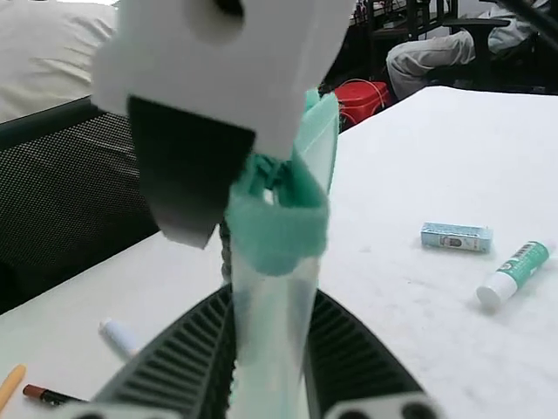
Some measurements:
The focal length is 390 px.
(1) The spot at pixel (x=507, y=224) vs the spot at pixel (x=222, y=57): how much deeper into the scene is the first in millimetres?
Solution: 290 mm.
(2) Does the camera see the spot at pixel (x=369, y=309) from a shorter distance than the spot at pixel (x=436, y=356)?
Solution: No.
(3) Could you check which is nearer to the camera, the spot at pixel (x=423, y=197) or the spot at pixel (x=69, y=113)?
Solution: The spot at pixel (x=423, y=197).
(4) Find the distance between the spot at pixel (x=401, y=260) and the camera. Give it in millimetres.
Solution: 351 mm.
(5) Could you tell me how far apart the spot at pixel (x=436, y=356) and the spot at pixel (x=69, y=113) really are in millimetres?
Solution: 524 mm.
